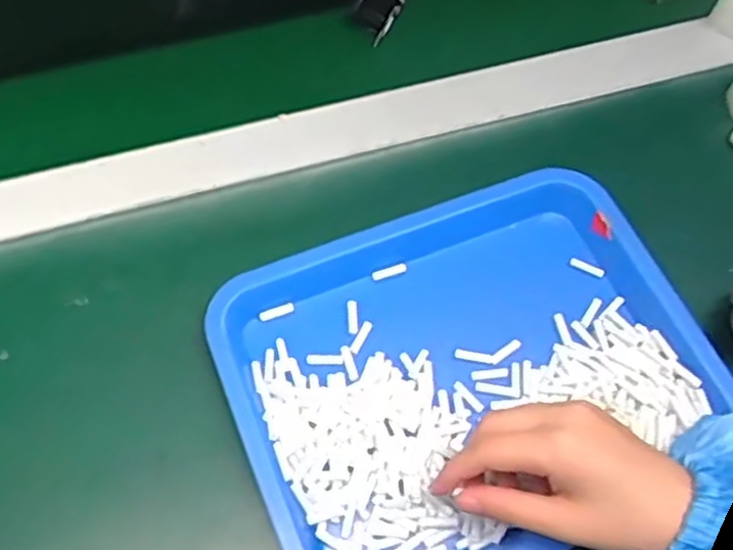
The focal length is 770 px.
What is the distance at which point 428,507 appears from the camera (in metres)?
0.450

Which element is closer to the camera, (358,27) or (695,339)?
(695,339)

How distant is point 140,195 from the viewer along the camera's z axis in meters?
0.555

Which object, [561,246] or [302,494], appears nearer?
[302,494]

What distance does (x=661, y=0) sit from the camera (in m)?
0.689

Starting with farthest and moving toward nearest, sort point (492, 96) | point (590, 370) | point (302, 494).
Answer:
point (492, 96) > point (590, 370) > point (302, 494)

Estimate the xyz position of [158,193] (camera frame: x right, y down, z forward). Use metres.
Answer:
(-0.153, -0.060, 0.560)

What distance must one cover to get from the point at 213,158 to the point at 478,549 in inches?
13.04

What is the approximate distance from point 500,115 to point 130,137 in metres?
0.318

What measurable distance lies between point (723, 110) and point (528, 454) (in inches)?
14.39

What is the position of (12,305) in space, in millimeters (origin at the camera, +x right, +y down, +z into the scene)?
(-239, 20, 509)

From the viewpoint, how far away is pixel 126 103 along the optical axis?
65.6 cm

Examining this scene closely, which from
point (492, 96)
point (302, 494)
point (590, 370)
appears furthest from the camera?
point (492, 96)

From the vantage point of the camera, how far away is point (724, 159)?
1.969 feet

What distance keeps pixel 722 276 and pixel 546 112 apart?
175 mm

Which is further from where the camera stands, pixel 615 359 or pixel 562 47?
pixel 562 47

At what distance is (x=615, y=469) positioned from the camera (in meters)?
0.393

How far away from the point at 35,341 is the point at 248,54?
29.2cm

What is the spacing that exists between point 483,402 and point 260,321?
0.153 meters

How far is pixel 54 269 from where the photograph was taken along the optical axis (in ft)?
1.706

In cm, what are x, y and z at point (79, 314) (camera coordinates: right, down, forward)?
(-19.5, 2.7, 51.4)

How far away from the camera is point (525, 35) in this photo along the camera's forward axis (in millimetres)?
655

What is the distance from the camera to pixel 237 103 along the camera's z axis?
2.162 feet
